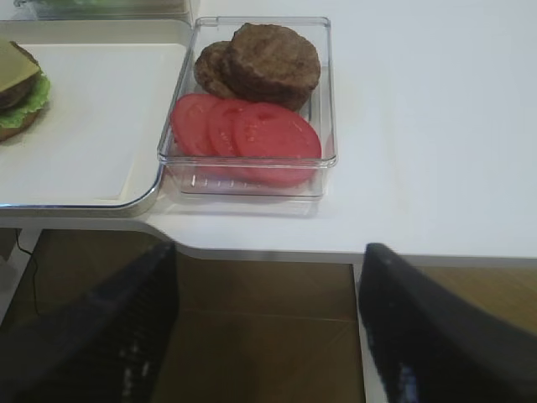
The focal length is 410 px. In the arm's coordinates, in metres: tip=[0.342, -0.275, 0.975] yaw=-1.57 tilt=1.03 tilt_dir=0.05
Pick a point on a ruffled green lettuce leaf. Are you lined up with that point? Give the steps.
Ruffled green lettuce leaf: pixel (12, 117)
Going straight down, the gripper lands at: (290, 388)
Offset right in the picture ≈ -0.240 m
Offset up in the picture ≈ 0.219 m
Picture right, in the arm's axes = (cos(yaw), sin(yaw)) = (cos(-1.57), sin(-1.57)) = (0.001, -1.000)
Picture up, in the arm's axes = (-sin(yaw), cos(yaw)) = (1.000, 0.001)
Move = offset right × picture right + offset up × picture up = -0.240 × (0.001, -1.000) + 0.219 × (1.000, 0.001) = (0.219, 0.240) m
New position = tip + move = (0.342, -0.275) + (0.219, 0.240) = (0.561, -0.035) m
Length of the move = √(0.219² + 0.240²) = 0.325 m
Lined up (within 0.02 m)? 0.325 ≥ 0.02, so no
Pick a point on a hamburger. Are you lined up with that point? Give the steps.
Hamburger: pixel (25, 87)
Going straight down, the gripper lands at: (290, 388)
Offset right in the picture ≈ -0.231 m
Offset up in the picture ≈ 0.246 m
Picture right, in the arm's axes = (cos(yaw), sin(yaw)) = (cos(-1.57), sin(-1.57)) = (0.001, -1.000)
Picture up, in the arm's axes = (-sin(yaw), cos(yaw)) = (1.000, 0.001)
Move = offset right × picture right + offset up × picture up = -0.231 × (0.001, -1.000) + 0.246 × (1.000, 0.001) = (0.246, 0.231) m
New position = tip + move = (0.342, -0.275) + (0.246, 0.231) = (0.588, -0.044) m
Length of the move = √(0.246² + 0.231²) = 0.337 m
Lined up (within 0.02 m)? 0.337 ≥ 0.02, so no
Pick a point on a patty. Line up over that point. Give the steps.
Patty: pixel (207, 73)
Going straight down, the gripper lands at: (290, 388)
Offset right in the picture ≈ -0.065 m
Offset up in the picture ≈ 0.255 m
Picture right, in the arm's axes = (cos(yaw), sin(yaw)) = (cos(-1.57), sin(-1.57)) = (0.001, -1.000)
Picture up, in the arm's axes = (-sin(yaw), cos(yaw)) = (1.000, 0.001)
Move = offset right × picture right + offset up × picture up = -0.065 × (0.001, -1.000) + 0.255 × (1.000, 0.001) = (0.255, 0.065) m
New position = tip + move = (0.342, -0.275) + (0.255, 0.065) = (0.597, -0.210) m
Length of the move = √(0.255² + 0.065²) = 0.263 m
Already lined up (within 0.02 m)? 0.263 ≥ 0.02, so no
